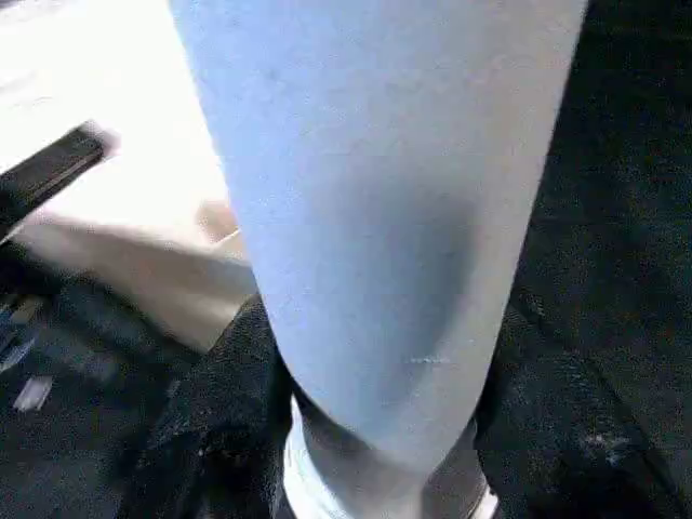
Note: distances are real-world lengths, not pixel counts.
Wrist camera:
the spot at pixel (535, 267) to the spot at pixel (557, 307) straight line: 0.028 meters
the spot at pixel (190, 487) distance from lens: 0.058 meters
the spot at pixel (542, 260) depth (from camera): 0.247 meters
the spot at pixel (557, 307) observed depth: 0.226 meters
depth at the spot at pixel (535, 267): 0.244 meters
